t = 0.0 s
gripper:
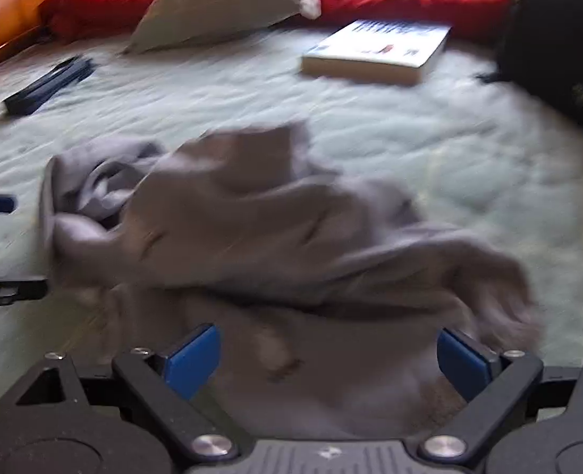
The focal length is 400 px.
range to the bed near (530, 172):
33.7 centimeters
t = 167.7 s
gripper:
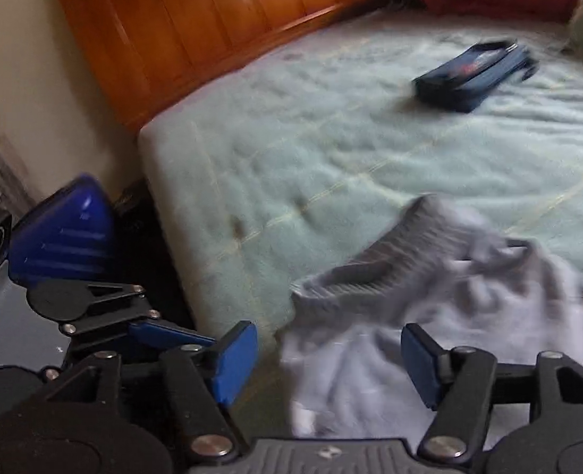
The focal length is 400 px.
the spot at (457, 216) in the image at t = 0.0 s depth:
29.4 centimeters
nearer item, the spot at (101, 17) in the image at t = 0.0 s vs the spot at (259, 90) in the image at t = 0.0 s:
the spot at (259, 90) in the image at t = 0.0 s
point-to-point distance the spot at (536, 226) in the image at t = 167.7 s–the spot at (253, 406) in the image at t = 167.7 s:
23.8 centimeters
